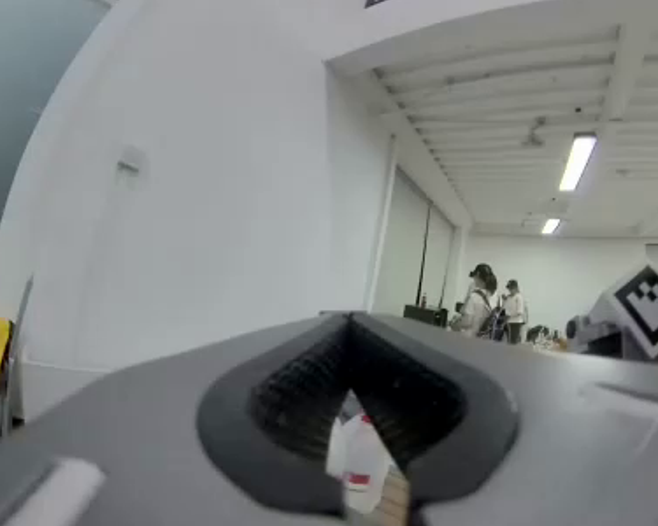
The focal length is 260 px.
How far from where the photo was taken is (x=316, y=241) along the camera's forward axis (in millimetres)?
1757

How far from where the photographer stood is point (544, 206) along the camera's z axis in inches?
129.31

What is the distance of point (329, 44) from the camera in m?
1.519

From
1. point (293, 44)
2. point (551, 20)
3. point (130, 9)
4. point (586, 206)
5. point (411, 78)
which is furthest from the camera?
point (586, 206)

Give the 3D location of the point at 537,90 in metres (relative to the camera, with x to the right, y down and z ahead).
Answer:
(1.682, -1.269, 1.434)

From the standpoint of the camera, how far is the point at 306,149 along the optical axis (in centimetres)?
155.6

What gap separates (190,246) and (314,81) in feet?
4.323

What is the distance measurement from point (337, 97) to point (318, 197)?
80.1 centimetres

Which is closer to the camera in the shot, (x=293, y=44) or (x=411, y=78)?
(x=293, y=44)

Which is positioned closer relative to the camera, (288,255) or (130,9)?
(130,9)

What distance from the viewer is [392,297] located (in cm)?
304.8

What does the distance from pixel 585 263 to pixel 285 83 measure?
6100 millimetres

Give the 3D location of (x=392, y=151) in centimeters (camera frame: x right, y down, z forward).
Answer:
(62.8, -108.2, 239.1)

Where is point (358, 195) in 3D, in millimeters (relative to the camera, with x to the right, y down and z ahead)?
(242, -540, 2077)

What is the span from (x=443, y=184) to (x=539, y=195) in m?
1.444

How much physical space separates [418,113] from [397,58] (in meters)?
0.930

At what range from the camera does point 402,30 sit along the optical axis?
1.169 metres

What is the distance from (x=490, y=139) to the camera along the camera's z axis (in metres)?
2.265

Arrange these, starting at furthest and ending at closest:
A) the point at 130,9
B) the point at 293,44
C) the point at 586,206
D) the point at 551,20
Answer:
1. the point at 586,206
2. the point at 293,44
3. the point at 551,20
4. the point at 130,9

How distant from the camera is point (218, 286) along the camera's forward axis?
1.263 metres

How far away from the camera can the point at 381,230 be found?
2352 mm

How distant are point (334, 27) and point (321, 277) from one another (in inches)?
76.51

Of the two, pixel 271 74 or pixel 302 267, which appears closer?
pixel 271 74
